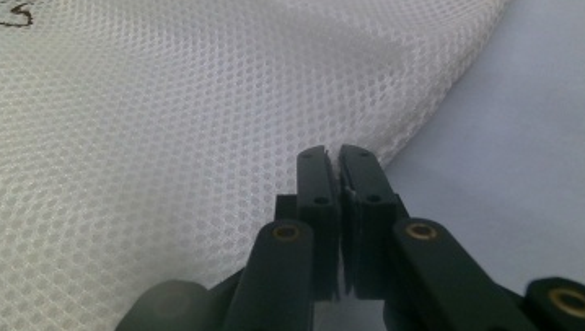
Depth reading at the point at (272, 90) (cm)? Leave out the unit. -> 14.1
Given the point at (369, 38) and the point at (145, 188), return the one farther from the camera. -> point at (369, 38)
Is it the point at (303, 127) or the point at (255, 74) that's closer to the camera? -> point at (303, 127)
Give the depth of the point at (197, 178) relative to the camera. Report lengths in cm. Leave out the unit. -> 11.8
